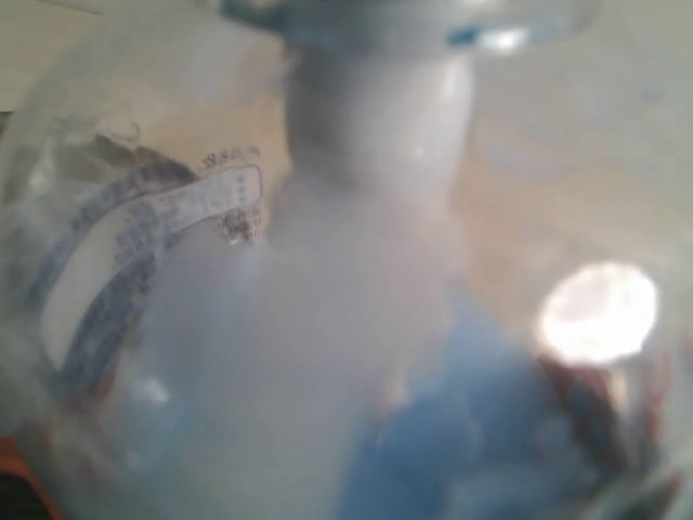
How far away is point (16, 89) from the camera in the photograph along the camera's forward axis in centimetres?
41.0

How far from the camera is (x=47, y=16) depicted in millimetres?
488

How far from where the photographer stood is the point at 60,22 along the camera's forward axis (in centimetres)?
48.0

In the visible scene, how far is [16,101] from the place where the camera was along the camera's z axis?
397mm
